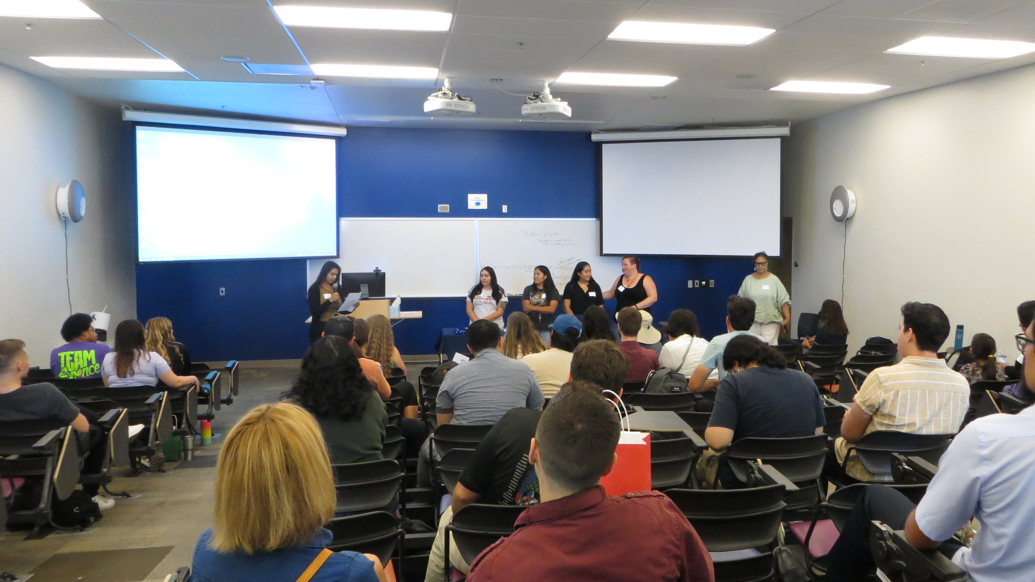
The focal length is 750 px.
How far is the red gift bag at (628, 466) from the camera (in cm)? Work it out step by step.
Edge pixels: (623, 430), (623, 494)
True size ≈ 19.2 cm
Apparent size = 494 - 430 = 64 px
Depth = focal length * true size / apparent size = 750 * 19.2 / 64 = 225.0 cm
